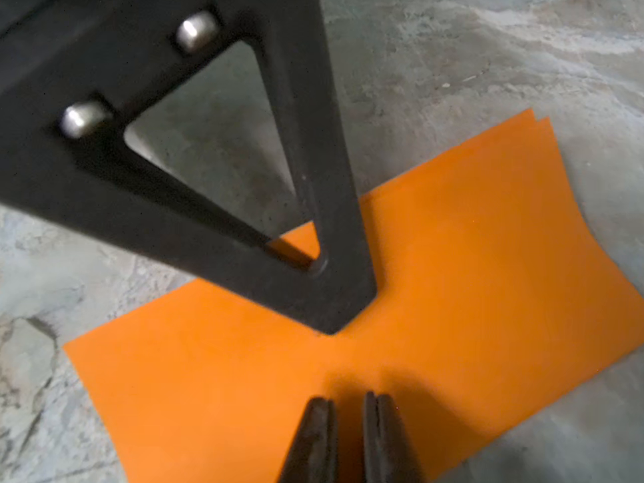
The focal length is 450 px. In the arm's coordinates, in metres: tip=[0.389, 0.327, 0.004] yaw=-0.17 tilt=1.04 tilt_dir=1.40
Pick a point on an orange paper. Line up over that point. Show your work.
Orange paper: at (485, 256)
Going straight down, the gripper lands at: (344, 436)
Offset right in the picture ≈ 0.034 m
Offset up in the picture ≈ 0.036 m
Picture right, in the arm's axes = (cos(yaw), sin(yaw)) = (cos(-0.17), sin(-0.17)) = (0.986, -0.169)
Picture up, in the arm's axes = (-sin(yaw), cos(yaw)) = (0.169, 0.986)
Move = offset right · picture right + offset up · picture up = 0.034 · (0.986, -0.169) + 0.036 · (0.169, 0.986) = (0.040, 0.030) m
New position = tip + move = (0.389, 0.327) + (0.040, 0.030) = (0.429, 0.357) m
Length of the move = √(0.040² + 0.030²) = 0.050 m
Lined up already (within 0.02 m)? 0.050 ≥ 0.02, so no
